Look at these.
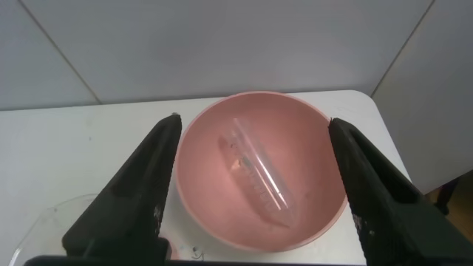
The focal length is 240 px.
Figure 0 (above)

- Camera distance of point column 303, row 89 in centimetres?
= 33.7
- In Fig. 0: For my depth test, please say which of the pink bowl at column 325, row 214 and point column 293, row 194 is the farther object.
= point column 293, row 194
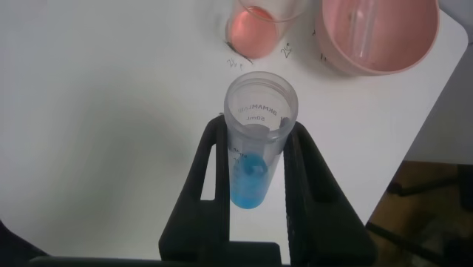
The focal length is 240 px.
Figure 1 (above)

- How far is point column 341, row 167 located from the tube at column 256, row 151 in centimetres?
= 27.4
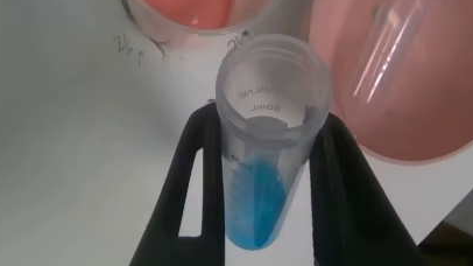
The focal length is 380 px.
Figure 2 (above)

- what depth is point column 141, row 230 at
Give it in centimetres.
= 27.3
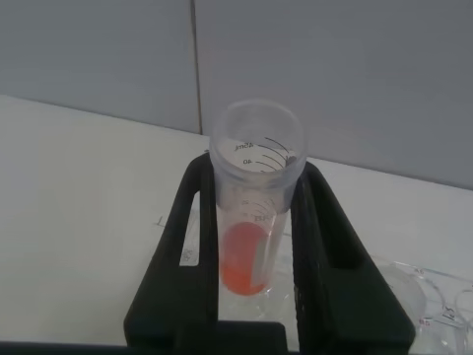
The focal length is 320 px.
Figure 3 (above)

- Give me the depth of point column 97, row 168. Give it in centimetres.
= 40.2
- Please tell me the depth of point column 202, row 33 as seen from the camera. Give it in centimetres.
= 34.8
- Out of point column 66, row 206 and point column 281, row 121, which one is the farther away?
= point column 66, row 206
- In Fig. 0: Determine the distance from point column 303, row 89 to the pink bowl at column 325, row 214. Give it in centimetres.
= 19.4
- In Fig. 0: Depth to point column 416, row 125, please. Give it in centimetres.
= 42.3
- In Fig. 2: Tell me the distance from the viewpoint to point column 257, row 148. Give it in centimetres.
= 10.8
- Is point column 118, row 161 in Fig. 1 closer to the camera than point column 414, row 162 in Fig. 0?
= yep
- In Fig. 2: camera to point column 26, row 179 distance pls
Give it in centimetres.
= 25.0
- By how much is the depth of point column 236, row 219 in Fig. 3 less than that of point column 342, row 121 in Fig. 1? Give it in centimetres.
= 22.5
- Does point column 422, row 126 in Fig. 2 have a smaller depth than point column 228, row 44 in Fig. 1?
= yep
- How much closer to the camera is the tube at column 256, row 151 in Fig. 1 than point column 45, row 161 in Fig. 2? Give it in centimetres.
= 14.2
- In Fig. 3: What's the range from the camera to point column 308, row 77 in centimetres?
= 34.8
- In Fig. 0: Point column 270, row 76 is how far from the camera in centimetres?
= 31.4
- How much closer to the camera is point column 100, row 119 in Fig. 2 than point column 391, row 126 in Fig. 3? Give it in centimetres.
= 10.2
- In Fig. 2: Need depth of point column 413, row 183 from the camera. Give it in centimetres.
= 32.4
